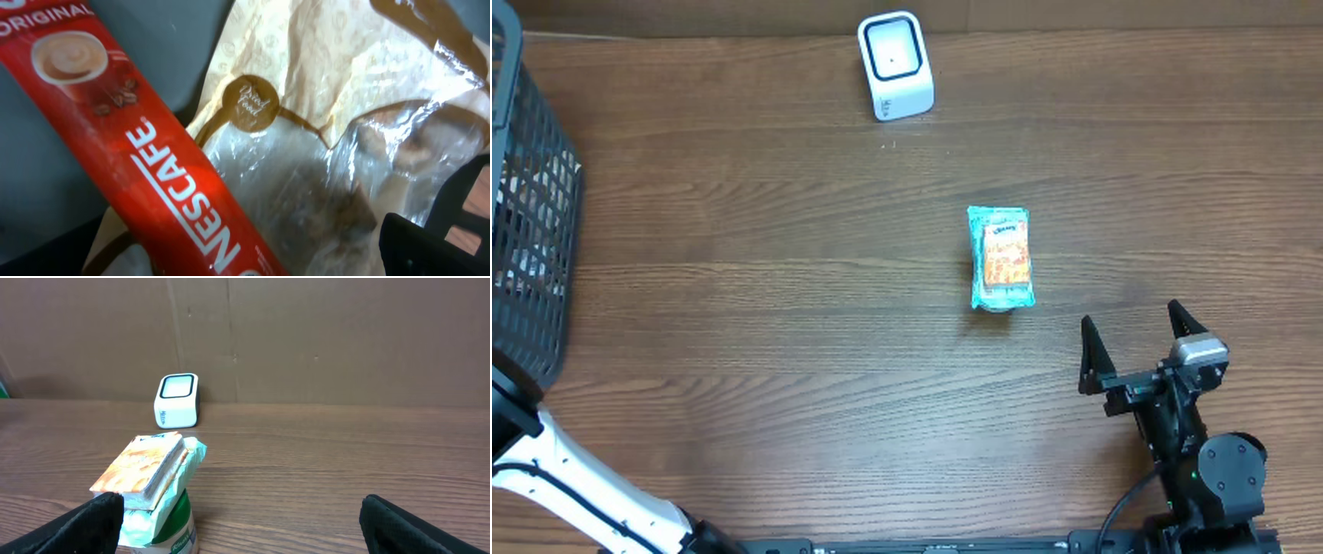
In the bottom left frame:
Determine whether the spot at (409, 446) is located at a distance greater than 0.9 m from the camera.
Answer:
No.
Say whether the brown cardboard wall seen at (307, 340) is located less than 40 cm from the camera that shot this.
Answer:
No.
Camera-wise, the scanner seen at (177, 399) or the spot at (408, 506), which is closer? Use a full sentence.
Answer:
Between the scanner seen at (177, 399) and the spot at (408, 506), the lens is nearest to the spot at (408, 506).
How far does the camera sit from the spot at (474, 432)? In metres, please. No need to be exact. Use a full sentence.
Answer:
The range from the camera to the spot at (474, 432) is 0.45 m.
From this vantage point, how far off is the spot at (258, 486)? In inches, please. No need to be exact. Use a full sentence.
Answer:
Measured from the camera, the spot at (258, 486) is 14 in away.
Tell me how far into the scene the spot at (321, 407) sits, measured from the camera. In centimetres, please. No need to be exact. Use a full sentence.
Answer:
The z-distance from the camera to the spot at (321, 407) is 59 cm.
